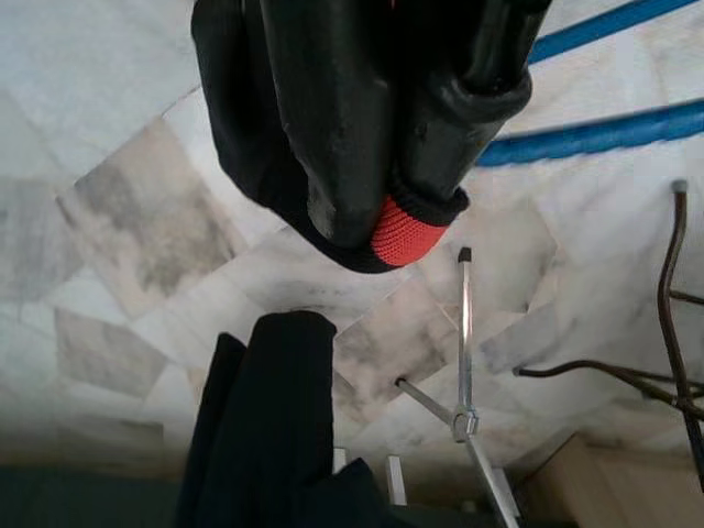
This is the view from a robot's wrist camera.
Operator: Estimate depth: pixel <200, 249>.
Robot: Its depth is about 92.5 centimeters.
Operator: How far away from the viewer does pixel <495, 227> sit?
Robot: Depth: 92.2 centimeters.
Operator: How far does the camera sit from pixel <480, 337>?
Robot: It's 110.6 centimeters away.
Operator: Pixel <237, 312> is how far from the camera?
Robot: Maybe 103.3 centimeters.
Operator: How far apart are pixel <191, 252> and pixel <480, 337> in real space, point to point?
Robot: Around 71.7 centimeters.
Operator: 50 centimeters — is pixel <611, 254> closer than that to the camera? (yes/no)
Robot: No.
